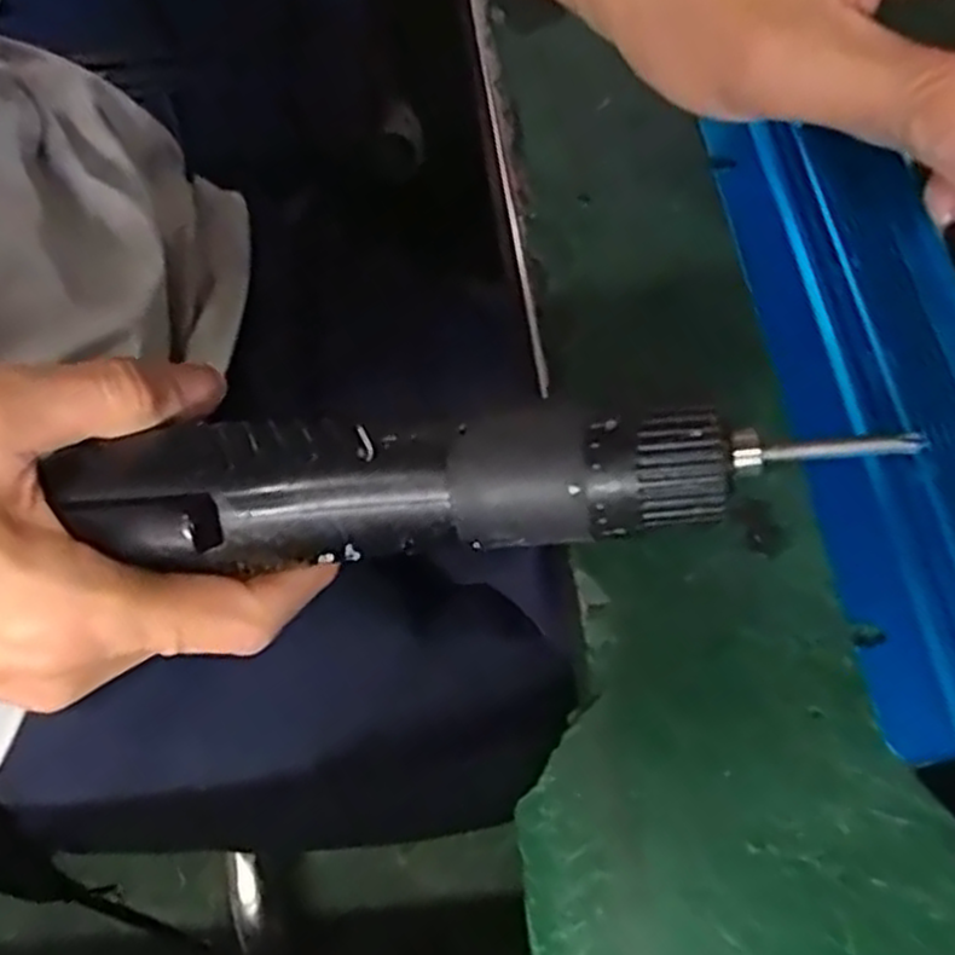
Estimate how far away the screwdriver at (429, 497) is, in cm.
20.6
